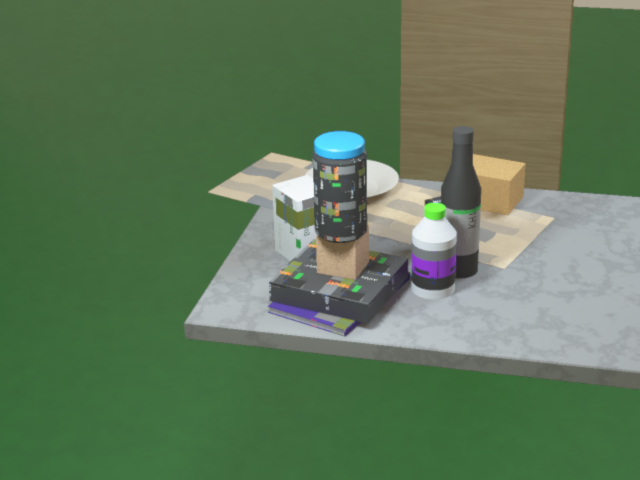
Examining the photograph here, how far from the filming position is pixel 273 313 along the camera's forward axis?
173.0 cm

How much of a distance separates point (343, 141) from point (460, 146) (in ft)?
0.615

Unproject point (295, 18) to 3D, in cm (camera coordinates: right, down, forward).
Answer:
(-12.7, -114.8, 616.9)

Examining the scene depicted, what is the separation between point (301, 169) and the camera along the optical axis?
7.165ft

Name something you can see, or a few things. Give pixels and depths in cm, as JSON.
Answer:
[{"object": "bottle", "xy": [463, 202], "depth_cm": 175.1}]

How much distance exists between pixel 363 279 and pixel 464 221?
0.178 meters

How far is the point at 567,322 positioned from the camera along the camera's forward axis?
1.691 m

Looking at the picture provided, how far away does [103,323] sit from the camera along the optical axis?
3.509 metres

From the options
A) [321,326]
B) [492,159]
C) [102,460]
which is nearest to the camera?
[321,326]

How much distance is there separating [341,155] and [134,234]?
2.480 meters

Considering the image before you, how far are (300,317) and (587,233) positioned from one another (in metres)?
0.529

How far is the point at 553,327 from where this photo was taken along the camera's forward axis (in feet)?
5.510

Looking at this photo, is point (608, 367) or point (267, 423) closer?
point (608, 367)

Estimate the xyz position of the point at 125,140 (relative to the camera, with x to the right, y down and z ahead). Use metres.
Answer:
(-0.777, -0.397, 4.756)

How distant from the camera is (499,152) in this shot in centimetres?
346.7

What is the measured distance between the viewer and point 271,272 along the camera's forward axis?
6.041 feet

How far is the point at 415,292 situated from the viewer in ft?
5.804

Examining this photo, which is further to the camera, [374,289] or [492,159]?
[492,159]
